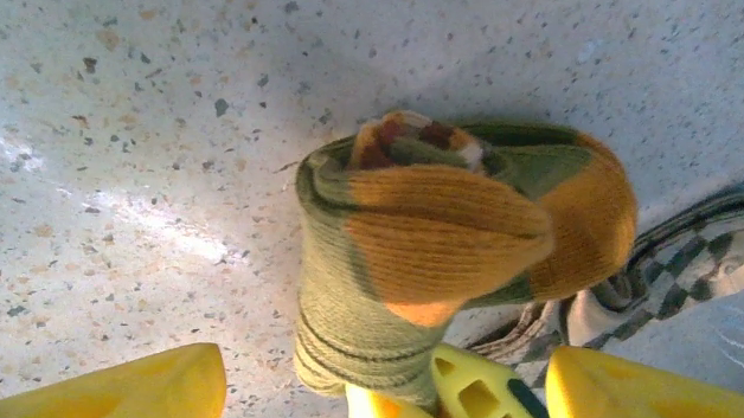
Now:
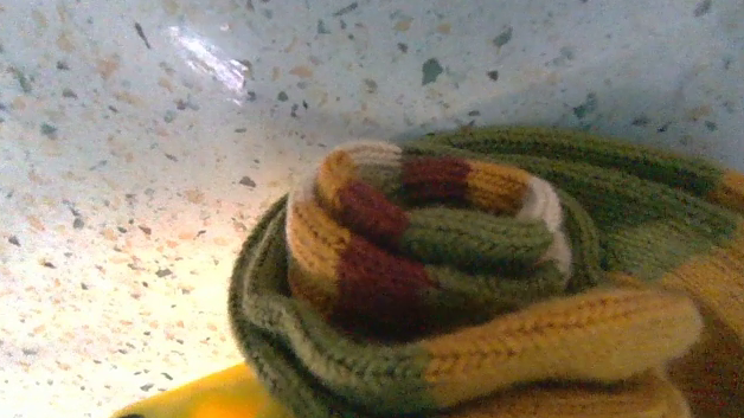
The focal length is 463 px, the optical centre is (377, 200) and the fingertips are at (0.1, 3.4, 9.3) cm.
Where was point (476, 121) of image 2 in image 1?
[260, 136]
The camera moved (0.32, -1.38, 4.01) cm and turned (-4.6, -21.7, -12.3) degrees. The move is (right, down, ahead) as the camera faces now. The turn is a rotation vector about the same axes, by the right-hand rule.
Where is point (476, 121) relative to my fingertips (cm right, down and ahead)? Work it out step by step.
Match in image 1: (260, 136)
Lens distortion: small
Corrected for the turn = (260, 136) rotated by (4.6, 21.7, 12.3) degrees = (457, 94)
Shift in y = 94 - 121 = -27 px
Pixels from centre = 94 - 200 = -106 px
Depth = (focal length * move down - pixels from centre * move ahead) / shift = (463 * (-1.38) - (-106) * 4.01) / (-27) = (-638.94 - (-425.06)) / (-27) = -213.88 / (-27) = 7.9 cm
Right of the camera = (x - centre x) * depth / focal length = (476 - 377) * 7.9 / 463 = 1.7 cm
Down from the camera = (y - centre y) * depth / focal length = (121 - 200) * 7.9 / 463 = -1.3 cm
Offset = (right, down, depth) - fingertips = (1.7, -1.3, 7.9) - (0.1, 3.4, 9.3) = (1.6, -4.7, -1.4) cm
If I closed now, would that point be between the fingertips? no
